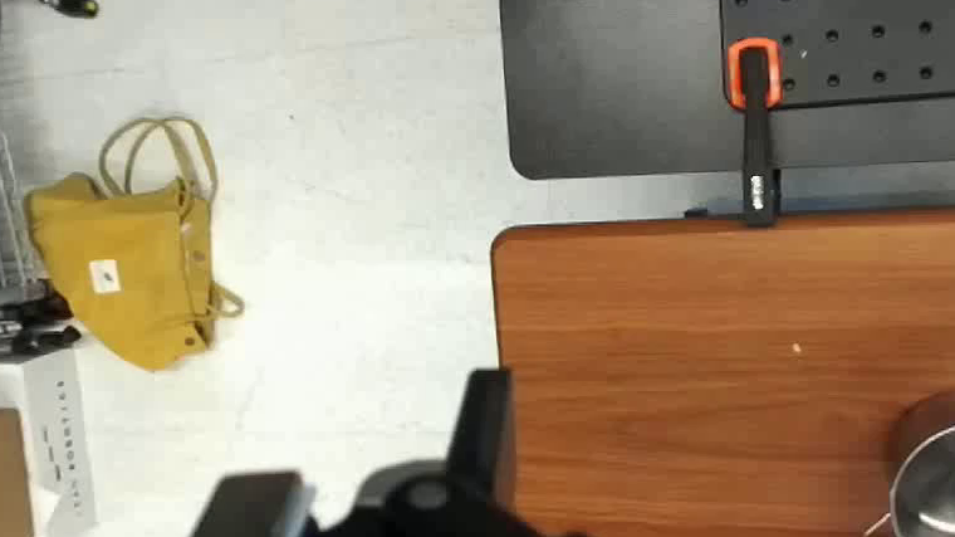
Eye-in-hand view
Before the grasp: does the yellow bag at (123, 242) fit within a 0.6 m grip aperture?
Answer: Yes.
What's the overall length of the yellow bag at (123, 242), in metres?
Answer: 0.39 m.
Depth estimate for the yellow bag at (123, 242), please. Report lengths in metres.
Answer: 1.50 m.
